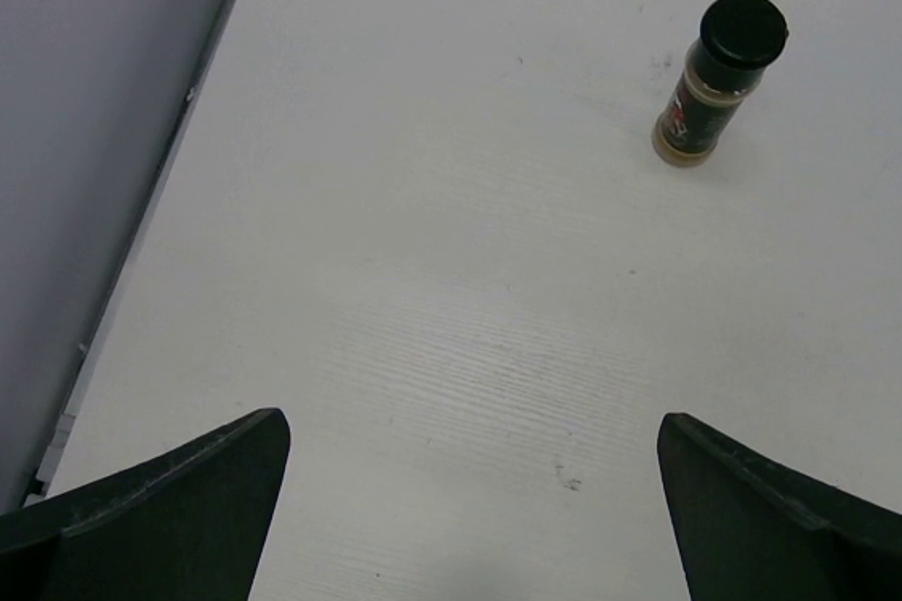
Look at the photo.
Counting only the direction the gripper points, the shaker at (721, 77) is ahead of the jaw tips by 21.6 centimeters.
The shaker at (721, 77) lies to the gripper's right.
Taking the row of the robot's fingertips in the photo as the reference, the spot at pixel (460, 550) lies below it.
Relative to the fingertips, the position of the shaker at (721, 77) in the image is higher.
